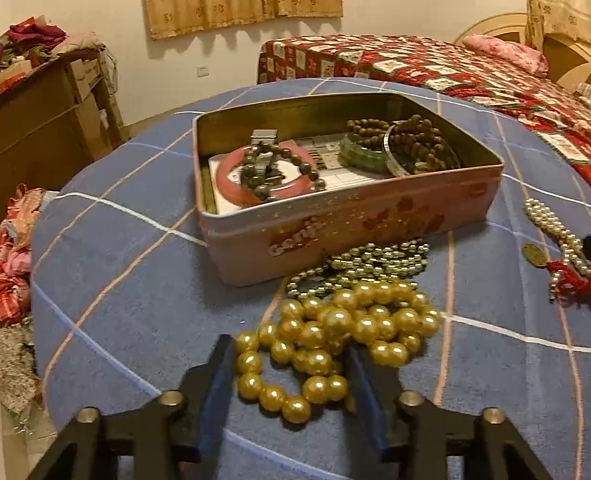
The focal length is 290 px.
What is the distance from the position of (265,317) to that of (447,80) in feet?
2.200

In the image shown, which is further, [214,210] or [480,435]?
[214,210]

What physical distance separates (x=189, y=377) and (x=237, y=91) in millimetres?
408

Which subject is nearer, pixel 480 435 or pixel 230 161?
pixel 480 435

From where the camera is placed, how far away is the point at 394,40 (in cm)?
121.5

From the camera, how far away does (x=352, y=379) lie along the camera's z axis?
0.093 m

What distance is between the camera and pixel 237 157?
0.788ft

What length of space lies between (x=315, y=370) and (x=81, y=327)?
125 millimetres

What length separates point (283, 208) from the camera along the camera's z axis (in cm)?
12.9

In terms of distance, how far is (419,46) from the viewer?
108.2cm

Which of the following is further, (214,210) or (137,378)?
(214,210)

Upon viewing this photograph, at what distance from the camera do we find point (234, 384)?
108mm

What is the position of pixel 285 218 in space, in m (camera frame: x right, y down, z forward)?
(-0.004, -0.010, 0.132)

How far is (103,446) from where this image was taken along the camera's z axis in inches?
1.94

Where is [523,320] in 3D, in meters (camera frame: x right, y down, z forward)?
(0.131, 0.042, 0.125)

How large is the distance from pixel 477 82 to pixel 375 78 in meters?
0.272

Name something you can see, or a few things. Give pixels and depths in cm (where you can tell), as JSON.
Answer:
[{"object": "blue checked table", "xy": [142, 281], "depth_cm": 14.9}, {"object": "brown cabinet", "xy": [28, 138]}, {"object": "pink tin", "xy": [346, 234], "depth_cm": 14.9}, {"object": "small green-gold bead strand", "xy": [361, 265]}, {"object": "gold bead necklace", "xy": [333, 343]}]

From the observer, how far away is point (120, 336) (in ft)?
0.398
